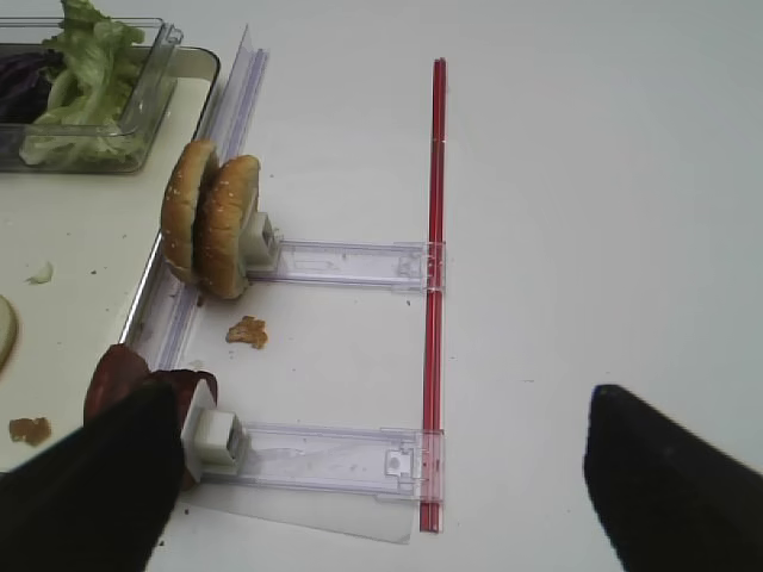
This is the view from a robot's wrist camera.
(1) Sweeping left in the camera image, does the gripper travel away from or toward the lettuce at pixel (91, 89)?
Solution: toward
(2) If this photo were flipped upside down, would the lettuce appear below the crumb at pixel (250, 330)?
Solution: yes
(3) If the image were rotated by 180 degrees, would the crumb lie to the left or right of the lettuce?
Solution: left
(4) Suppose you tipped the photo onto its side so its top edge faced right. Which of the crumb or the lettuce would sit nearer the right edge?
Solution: the lettuce
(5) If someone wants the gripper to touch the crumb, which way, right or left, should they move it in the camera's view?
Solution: left
